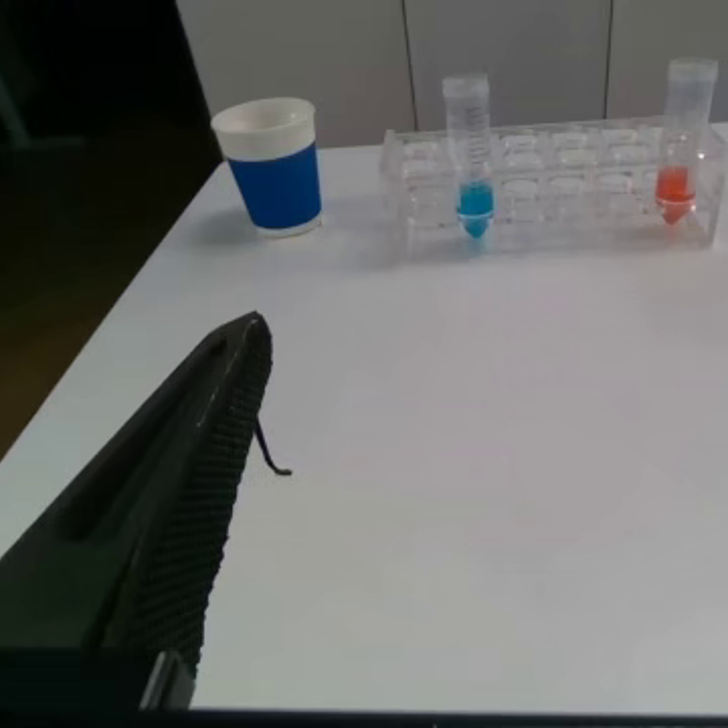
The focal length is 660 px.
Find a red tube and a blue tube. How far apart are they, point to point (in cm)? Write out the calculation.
Red tube: at (688, 140), depth ≈ 45.3 cm
Blue tube: at (470, 150), depth ≈ 46.0 cm
Gap across the image ≈ 15.2 cm
Depth gap = 46.0 - 45.3 = 0.7 cm
Straight-line distance = √(gap across the image² + depth gap²) = √(15.2² + 0.7²) = 15.2 cm
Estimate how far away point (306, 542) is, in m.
0.302
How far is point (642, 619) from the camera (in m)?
0.262
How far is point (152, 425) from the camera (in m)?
0.087
